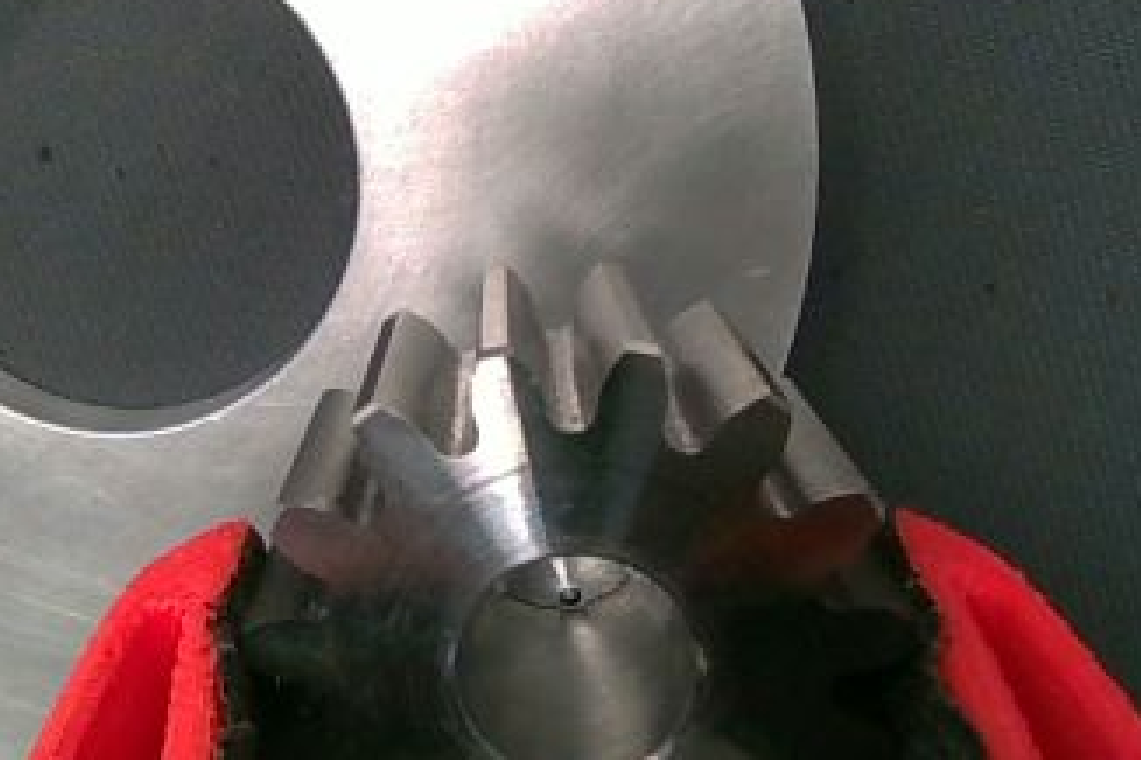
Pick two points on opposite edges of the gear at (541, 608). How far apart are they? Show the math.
Actual span ≈ 3.9 cm
Edge pixels: (284, 507), (874, 739)
Span in the image = √((874 - 284)² + (739 - 507)²) = 634 px
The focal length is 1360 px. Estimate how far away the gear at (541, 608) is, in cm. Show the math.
Distance = focal length · actual span / span in the image = 1360 · 3.9 / 634 = 8.4 cm
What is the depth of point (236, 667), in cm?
8.0
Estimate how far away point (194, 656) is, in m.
0.078
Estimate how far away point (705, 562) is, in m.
0.079
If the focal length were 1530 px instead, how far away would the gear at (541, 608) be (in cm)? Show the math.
Distance = focal length · actual span / span in the image = 1530 · 3.9 / 634 = 9.4 cm
